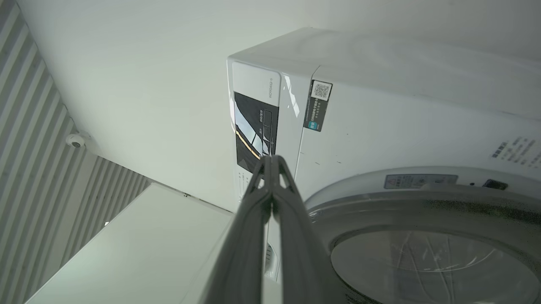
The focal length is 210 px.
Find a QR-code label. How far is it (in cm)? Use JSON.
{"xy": [320, 105], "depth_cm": 28.0}
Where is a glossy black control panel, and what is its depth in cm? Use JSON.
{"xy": [255, 130], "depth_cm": 35.8}
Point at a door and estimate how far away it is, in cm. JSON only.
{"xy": [422, 261], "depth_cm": 42.1}
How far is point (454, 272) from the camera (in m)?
0.40
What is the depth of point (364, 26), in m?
0.69
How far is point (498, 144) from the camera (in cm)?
21.6
